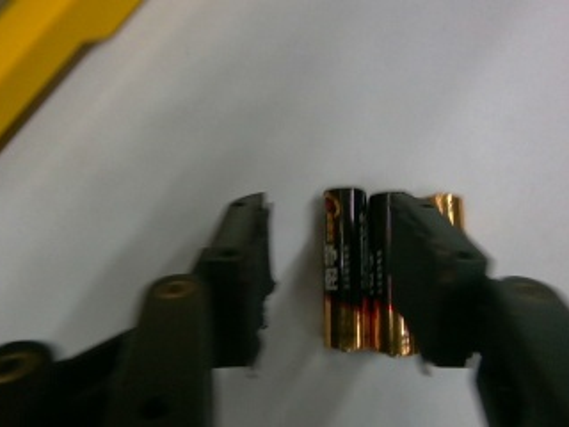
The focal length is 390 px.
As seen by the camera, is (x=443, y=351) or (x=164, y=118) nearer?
(x=443, y=351)

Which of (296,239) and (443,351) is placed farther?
(296,239)

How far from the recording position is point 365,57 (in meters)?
0.142

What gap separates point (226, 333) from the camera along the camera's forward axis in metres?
0.078

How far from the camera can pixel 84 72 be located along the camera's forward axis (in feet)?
0.478

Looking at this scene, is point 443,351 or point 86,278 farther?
point 86,278

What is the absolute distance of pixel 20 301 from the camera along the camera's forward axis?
5.19 inches

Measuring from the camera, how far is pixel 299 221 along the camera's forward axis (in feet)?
0.434

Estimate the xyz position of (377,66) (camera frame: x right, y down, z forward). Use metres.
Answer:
(0.034, -0.054, 0.141)

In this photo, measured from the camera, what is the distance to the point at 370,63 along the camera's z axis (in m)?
0.141

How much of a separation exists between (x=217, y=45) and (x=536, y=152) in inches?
4.78

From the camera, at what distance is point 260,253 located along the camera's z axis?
0.093m

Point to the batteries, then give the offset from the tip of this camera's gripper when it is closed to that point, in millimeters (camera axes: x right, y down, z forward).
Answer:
(370, 267), offset (13, 8, -1)

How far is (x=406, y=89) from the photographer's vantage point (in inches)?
5.46

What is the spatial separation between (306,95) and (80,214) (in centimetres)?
9.0

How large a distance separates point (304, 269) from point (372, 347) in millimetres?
32

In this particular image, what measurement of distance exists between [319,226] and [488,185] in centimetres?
6.0

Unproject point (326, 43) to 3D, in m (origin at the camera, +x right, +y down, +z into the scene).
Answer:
(0.016, -0.063, 0.143)
